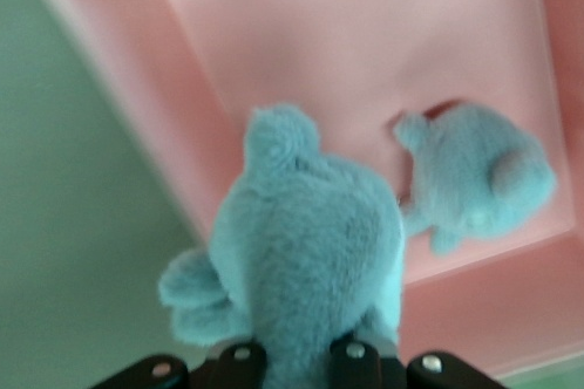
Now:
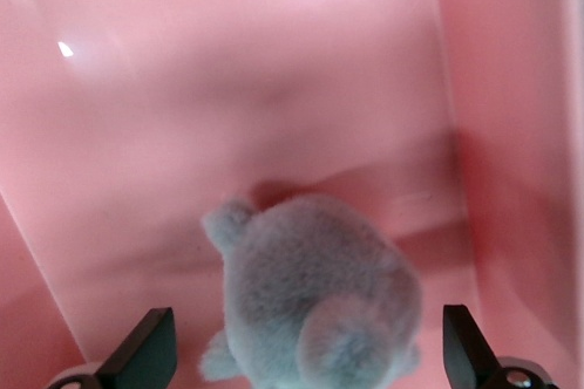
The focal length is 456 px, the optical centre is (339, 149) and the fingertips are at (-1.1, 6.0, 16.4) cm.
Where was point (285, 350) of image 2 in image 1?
[482, 190]
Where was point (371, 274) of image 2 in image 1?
[523, 142]
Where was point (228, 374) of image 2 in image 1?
[418, 229]
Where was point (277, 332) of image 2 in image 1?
[475, 181]
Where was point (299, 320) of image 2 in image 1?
[488, 172]
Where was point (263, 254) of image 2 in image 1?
[454, 141]
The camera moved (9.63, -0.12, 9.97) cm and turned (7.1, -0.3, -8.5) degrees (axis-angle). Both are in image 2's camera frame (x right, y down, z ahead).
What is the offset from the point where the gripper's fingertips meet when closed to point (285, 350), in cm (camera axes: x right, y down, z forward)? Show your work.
In image 1: (482, 190)
Lens distortion: small
With the camera's turn undone = (482, 190) rotated by (-7.1, 0.3, 8.5) degrees = (476, 269)
Parallax in x = 476 - 285 = 191 px
Pixels from centre = 476 - 339 = 137 px
Depth = (focal length * move right - pixels from centre * move ahead) / parallax = (456 * 9.63 - 137 * 9.97) / 191 = (4391.28 - 1365.89) / 191 = 3025.39 / 191 = 15.8 cm
Right of the camera = (x - centre x) * depth / focal length = (285 - 339) * 15.8 / 456 = -1.9 cm
Down from the camera = (y - centre y) * depth / focal length = (350 - 149) * 15.8 / 456 = 7.0 cm
Offset = (right, down, depth) - fingertips = (-1.9, 7.0, 15.8) - (-1.1, 6.0, 16.4) = (-0.8, 1.0, -0.6) cm
Would closing now pinch that exact spot? yes
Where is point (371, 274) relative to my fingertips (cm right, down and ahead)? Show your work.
In image 1: (523, 142)
Lens distortion: small
With the camera's turn undone = (523, 142) rotated by (-7.1, 0.3, 8.5) degrees = (522, 226)
Parallax in x = 522 - 371 = 151 px
Pixels from centre = 522 - 339 = 183 px
Depth = (focal length * move right - pixels from centre * move ahead) / parallax = (456 * 9.63 - 183 * 9.97) / 151 = (4391.28 - 1824.51) / 151 = 2566.77 / 151 = 17.0 cm
Right of the camera = (x - centre x) * depth / focal length = (371 - 339) * 17.0 / 456 = 1.2 cm
Down from the camera = (y - centre y) * depth / focal length = (274 - 149) * 17.0 / 456 = 4.7 cm
Offset = (right, down, depth) - fingertips = (1.2, 4.7, 17.0) - (-1.1, 6.0, 16.4) = (2.3, -1.3, 0.6) cm
Would closing now pinch that exact spot? maybe
